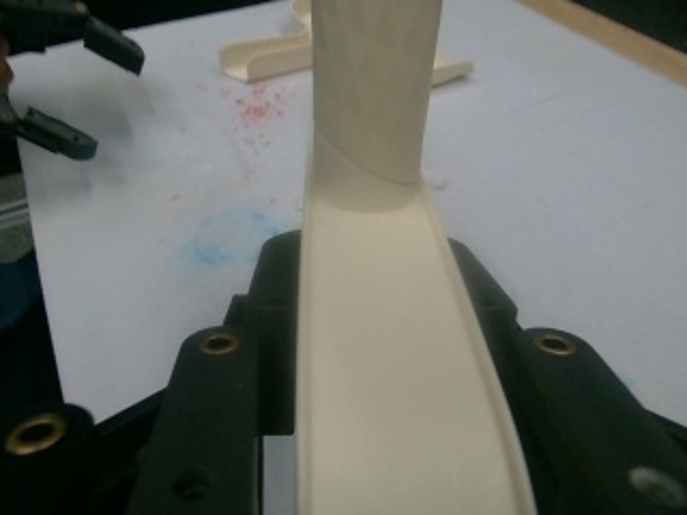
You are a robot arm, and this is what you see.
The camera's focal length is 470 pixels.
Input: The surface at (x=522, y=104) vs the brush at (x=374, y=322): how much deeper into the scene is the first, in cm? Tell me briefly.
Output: Approximately 29.3cm.
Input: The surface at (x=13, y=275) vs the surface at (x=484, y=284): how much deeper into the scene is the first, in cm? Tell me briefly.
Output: Approximately 22.2cm.
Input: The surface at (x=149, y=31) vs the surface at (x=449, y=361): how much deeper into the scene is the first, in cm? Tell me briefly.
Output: Approximately 36.2cm.
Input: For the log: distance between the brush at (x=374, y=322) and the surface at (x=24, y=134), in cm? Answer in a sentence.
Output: The distance is about 27.4cm.
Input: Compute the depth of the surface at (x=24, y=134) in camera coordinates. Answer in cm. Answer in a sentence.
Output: The camera is 26.0cm from the surface at (x=24, y=134).
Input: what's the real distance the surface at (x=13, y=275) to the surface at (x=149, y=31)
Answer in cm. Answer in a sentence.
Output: I'd say 26.5cm.
